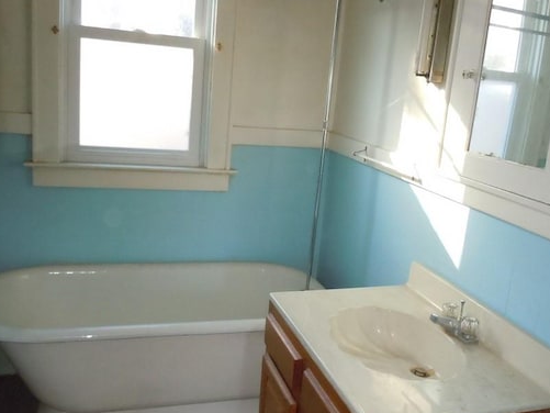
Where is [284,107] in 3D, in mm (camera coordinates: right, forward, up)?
(49, 2798, 490)

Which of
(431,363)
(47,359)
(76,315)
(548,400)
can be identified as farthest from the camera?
(76,315)

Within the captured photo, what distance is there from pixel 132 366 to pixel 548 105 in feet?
5.29

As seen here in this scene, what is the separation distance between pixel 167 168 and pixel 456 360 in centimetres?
162

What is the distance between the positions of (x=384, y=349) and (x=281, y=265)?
1.14 metres

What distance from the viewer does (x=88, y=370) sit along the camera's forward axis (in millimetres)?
2047

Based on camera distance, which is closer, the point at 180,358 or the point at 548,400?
the point at 548,400

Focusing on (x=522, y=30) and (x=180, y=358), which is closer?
(x=522, y=30)

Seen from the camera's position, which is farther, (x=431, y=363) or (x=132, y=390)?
(x=132, y=390)

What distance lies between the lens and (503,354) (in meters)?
1.55

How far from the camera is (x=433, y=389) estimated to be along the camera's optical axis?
4.43 ft

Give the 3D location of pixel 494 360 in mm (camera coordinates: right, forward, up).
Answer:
(602, 1539, -423)

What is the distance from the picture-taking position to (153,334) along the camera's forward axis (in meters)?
2.02

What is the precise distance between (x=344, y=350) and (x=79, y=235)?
1.56 m

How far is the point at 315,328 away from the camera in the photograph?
1.61 m

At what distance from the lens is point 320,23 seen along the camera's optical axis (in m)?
2.75

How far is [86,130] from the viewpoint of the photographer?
102 inches

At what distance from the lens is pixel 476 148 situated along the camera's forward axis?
1.72 m

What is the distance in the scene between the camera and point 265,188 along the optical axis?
287cm

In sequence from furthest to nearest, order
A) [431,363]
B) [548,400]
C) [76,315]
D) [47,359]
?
[76,315] > [47,359] > [431,363] > [548,400]

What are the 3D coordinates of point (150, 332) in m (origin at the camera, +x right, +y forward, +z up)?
(-0.44, 2.02, -0.45)

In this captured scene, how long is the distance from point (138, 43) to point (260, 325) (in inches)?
54.7

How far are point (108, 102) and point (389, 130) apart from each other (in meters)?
1.27
